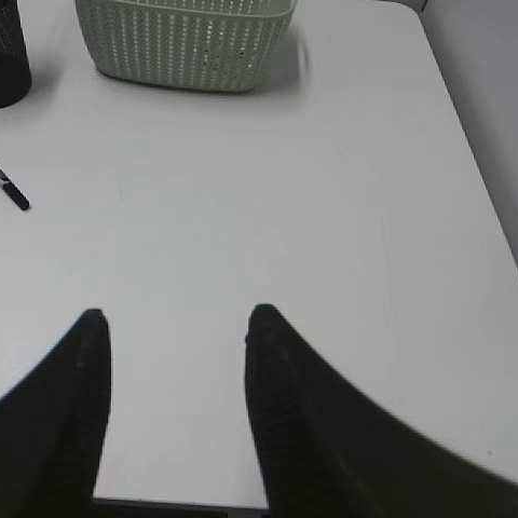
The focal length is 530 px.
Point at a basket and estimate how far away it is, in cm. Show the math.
Location: (214, 45)
Edges: (87, 45), (275, 45)
Size in the image = 275 - 87 = 188 px
Physical size ≈ 17.0 cm
Distance from the camera = focal length × physical size / size in the image = 530 × 17.0 / 188 = 47.9 cm
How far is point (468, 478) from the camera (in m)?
0.061
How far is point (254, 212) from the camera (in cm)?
42.5
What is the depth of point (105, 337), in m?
0.105
